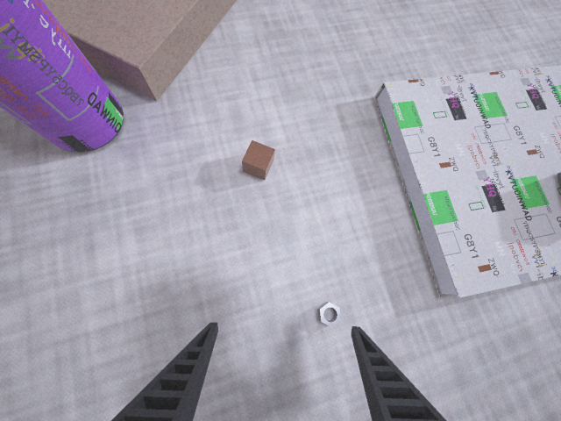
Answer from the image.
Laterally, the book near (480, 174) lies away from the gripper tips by 14.1 cm to the right.
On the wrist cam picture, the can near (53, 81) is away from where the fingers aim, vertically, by 9.4 cm up.
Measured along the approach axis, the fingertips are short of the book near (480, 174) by 11.1 cm.
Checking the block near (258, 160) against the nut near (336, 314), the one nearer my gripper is the nut.
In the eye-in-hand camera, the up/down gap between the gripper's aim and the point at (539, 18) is 17.1 cm up.
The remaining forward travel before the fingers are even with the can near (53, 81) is 6.4 cm.
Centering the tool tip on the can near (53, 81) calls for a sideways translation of 11.9 cm to the left.
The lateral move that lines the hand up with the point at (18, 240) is 17.1 cm to the left.
